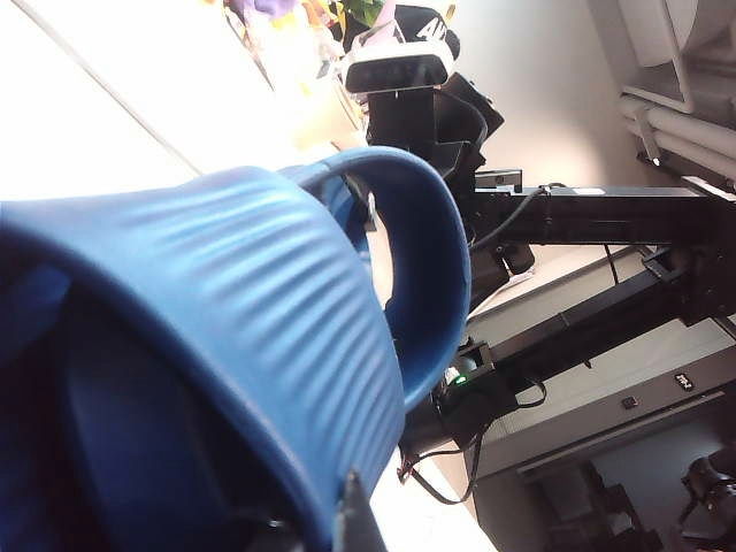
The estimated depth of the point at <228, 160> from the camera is fifty-three centimetres.
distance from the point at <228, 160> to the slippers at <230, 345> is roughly forty-nine centimetres
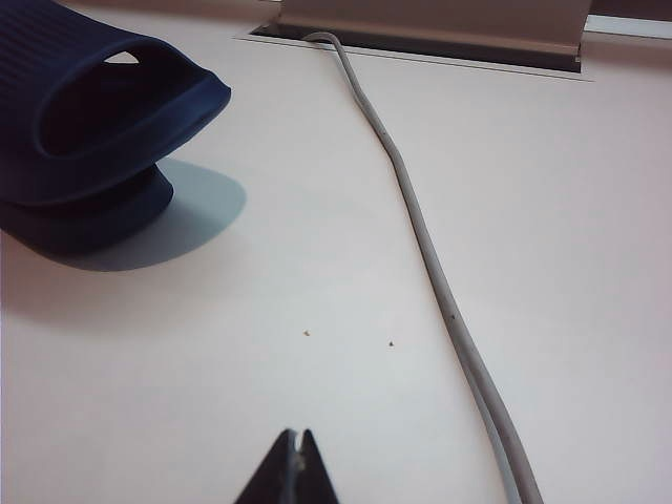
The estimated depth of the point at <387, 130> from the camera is thirty-nine centimetres.
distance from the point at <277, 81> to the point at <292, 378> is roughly thirty-four centimetres
